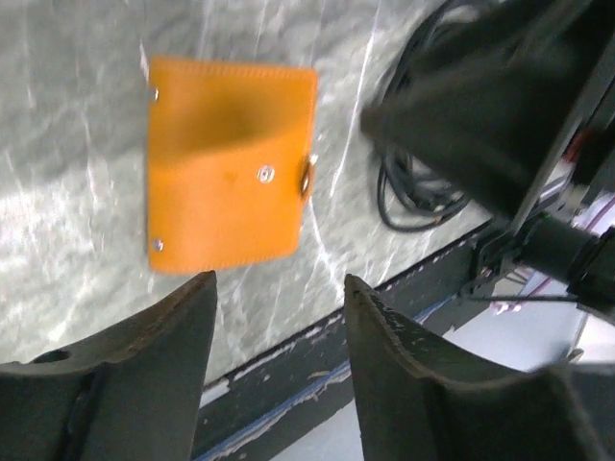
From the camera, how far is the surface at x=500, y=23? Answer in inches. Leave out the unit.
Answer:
7.2
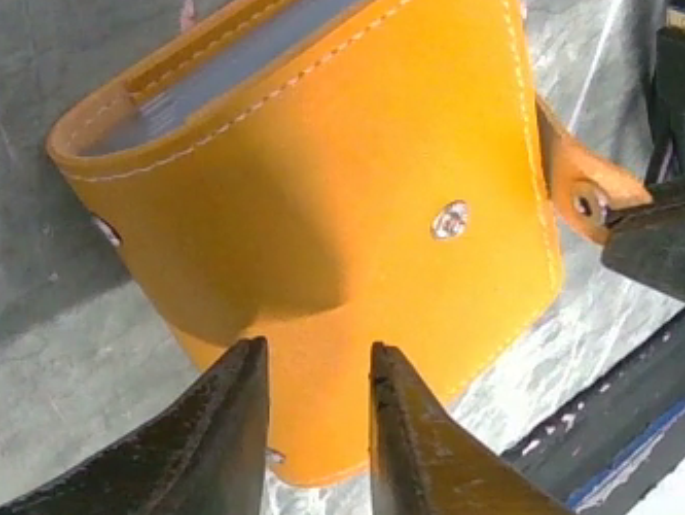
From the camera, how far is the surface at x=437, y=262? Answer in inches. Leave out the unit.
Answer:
6.6
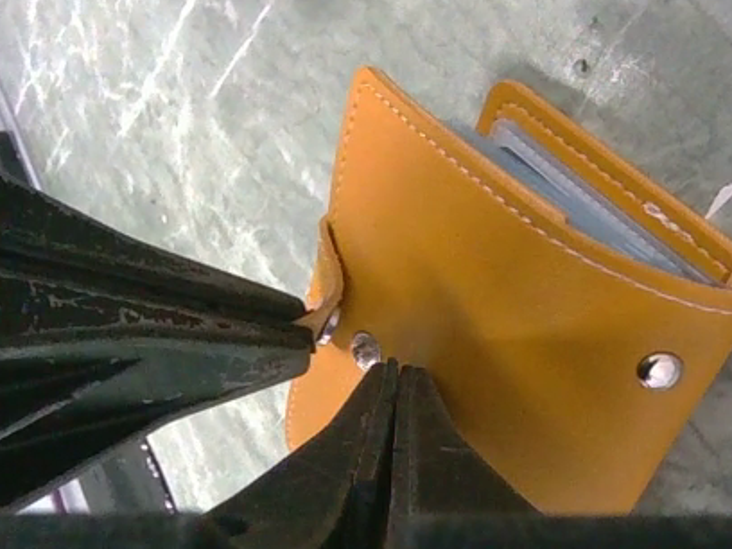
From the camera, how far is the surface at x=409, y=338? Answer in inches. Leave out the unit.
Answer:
5.7
